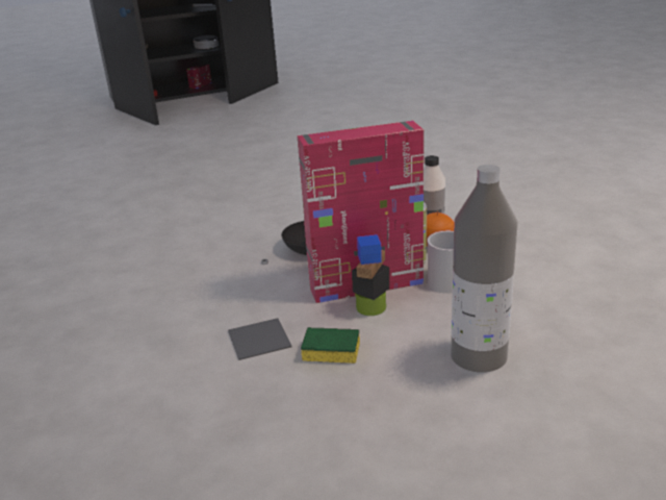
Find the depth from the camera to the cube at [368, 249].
Somewhere near 113.4 cm.
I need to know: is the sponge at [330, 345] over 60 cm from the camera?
yes
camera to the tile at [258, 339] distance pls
Depth: 114.2 cm.
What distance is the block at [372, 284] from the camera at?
That's 115.1 cm.
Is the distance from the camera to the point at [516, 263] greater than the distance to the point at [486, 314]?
yes
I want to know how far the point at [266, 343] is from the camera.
It's about 113.1 cm away.
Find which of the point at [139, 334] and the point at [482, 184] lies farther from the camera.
It would be the point at [139, 334].
